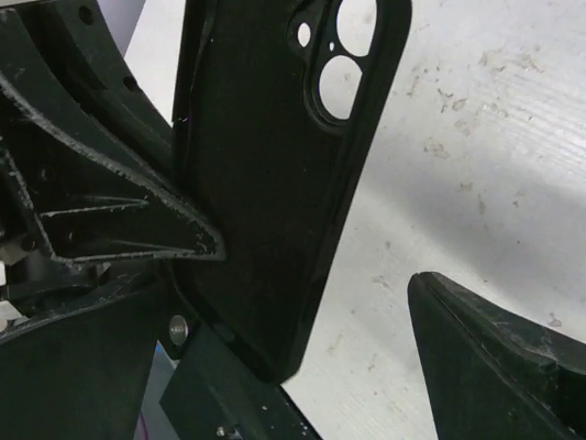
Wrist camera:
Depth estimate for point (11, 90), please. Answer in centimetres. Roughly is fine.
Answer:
17 centimetres.
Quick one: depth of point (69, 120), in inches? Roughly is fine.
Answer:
7 inches.
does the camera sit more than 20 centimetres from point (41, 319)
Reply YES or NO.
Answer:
NO.
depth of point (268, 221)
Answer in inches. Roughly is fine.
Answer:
6 inches.
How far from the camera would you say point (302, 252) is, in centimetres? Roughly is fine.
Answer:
15 centimetres.
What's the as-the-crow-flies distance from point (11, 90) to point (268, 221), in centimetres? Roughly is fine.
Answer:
10 centimetres.
